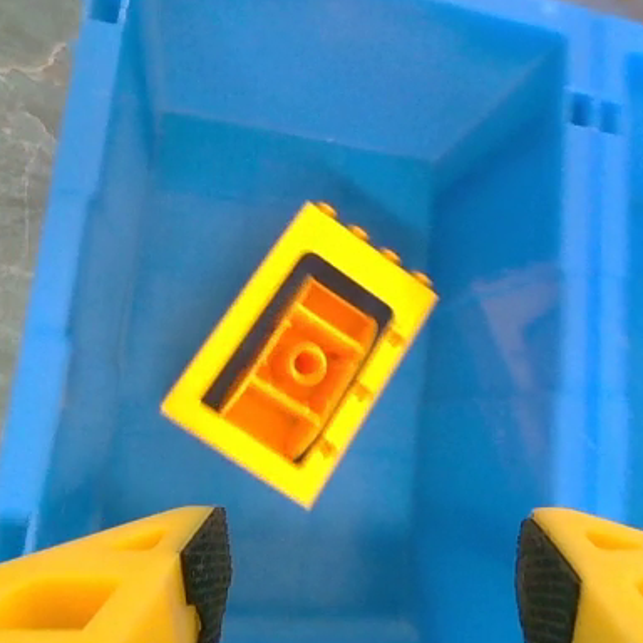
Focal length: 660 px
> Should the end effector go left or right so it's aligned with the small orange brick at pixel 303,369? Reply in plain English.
The side of the gripper that the small orange brick at pixel 303,369 is on is the left.
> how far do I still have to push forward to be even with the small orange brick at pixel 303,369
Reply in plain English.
Depth-wise, along the approach, the small orange brick at pixel 303,369 lies in front of the fingers by 138 mm.
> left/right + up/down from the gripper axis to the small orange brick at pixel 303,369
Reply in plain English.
The sideways and vertical offset from the gripper's axis to the small orange brick at pixel 303,369 is 26 mm left and 59 mm down.
